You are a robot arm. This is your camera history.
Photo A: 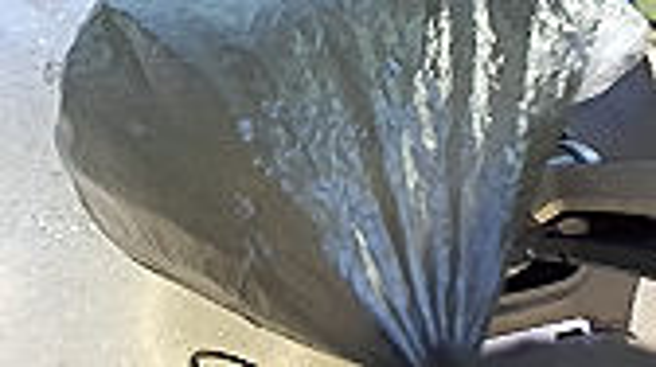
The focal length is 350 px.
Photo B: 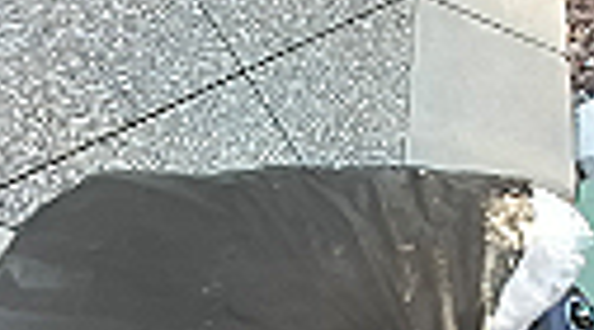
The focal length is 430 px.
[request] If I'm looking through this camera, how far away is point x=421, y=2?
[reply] Roughly 1135 millimetres
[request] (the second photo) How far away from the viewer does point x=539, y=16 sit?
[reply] Roughly 1300 millimetres
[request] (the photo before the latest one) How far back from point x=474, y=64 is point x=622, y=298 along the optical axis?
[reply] Roughly 342 millimetres
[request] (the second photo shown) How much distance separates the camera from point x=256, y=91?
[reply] Roughly 907 millimetres
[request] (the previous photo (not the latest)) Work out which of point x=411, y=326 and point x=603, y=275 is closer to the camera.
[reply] Point x=411, y=326
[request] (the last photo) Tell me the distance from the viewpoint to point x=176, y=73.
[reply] Roughly 854 millimetres
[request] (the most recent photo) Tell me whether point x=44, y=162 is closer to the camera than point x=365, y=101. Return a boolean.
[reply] True
